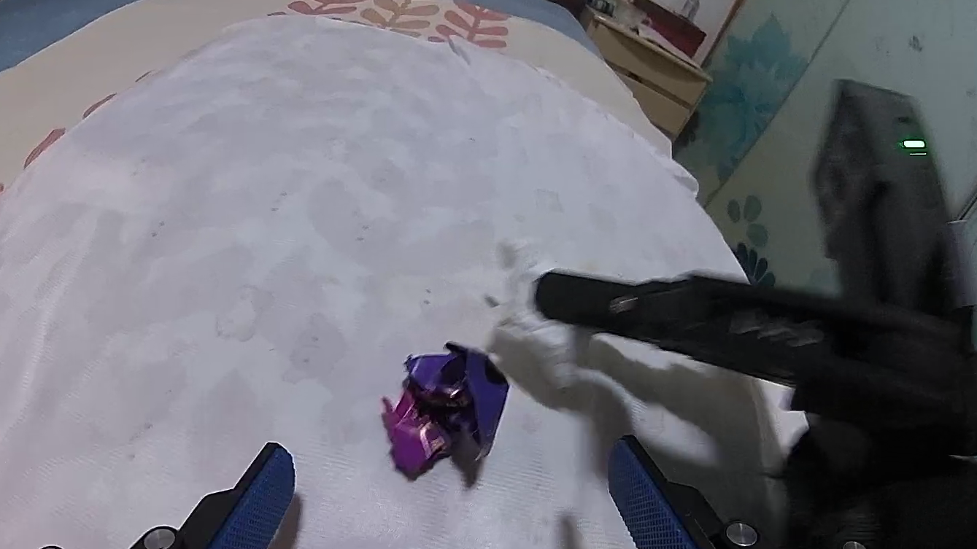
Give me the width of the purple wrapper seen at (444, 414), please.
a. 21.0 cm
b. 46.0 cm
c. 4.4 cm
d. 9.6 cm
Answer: c
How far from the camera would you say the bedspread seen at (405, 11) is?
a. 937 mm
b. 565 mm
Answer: b
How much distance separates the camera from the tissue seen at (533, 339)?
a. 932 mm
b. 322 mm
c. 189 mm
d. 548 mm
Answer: c
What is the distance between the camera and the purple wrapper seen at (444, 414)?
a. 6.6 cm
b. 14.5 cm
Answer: b
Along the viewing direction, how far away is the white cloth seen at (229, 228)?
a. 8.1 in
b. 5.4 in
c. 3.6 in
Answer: a
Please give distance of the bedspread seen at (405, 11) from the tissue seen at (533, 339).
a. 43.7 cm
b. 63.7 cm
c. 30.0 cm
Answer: b
